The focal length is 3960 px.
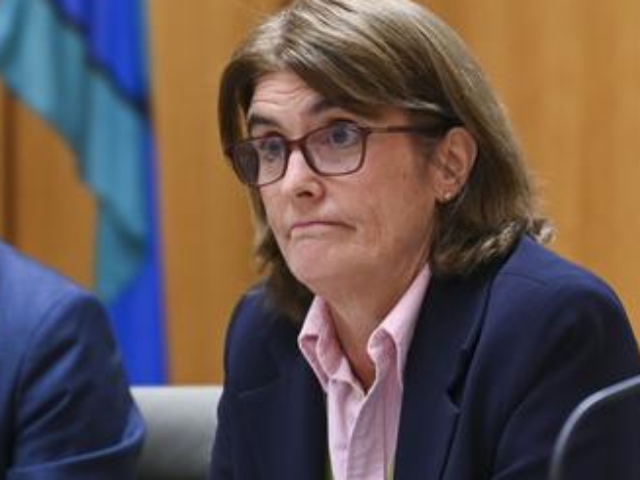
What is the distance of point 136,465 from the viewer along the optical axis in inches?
226

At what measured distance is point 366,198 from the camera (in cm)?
475

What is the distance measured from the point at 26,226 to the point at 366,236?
23.6 ft

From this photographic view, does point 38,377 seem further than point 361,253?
Yes

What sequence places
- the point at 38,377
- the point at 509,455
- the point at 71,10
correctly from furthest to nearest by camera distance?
the point at 71,10 → the point at 38,377 → the point at 509,455

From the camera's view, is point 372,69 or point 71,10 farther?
point 71,10

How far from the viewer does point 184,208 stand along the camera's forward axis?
1182 centimetres

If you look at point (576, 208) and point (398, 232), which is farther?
point (576, 208)

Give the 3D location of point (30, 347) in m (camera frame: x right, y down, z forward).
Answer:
(-0.41, 0.15, 5.64)

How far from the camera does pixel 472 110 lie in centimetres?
478

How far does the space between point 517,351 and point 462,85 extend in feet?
1.37

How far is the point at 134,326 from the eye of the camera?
11.3 meters

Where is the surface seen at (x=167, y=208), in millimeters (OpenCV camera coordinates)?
(-455, -93, 11803)

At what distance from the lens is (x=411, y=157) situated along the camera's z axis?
4.77 m

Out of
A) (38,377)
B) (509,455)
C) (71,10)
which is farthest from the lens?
(71,10)

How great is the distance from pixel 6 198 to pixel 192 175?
1.93 ft

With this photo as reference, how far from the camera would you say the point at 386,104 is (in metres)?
4.69

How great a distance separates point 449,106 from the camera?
476cm

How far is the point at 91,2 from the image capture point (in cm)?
1131

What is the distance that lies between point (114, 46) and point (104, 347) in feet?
18.4

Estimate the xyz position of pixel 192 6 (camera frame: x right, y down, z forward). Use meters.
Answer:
(-0.38, -0.69, 11.71)

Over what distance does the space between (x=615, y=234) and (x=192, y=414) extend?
5.50 m

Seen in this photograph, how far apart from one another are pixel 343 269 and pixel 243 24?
698 centimetres
